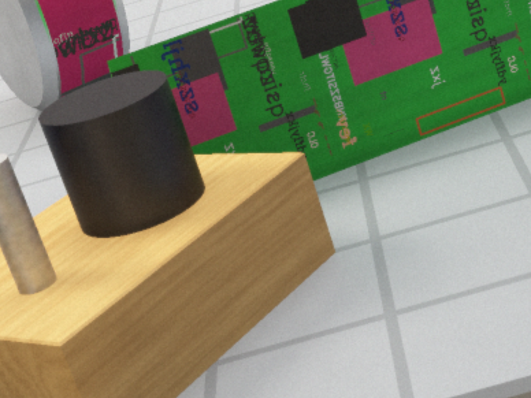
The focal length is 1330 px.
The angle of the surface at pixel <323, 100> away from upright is 0°.
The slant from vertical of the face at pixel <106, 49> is 31°.
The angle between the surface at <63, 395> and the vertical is 0°.
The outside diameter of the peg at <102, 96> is 2.9 cm.
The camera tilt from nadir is 69°.
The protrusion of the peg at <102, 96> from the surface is 2.7 cm.
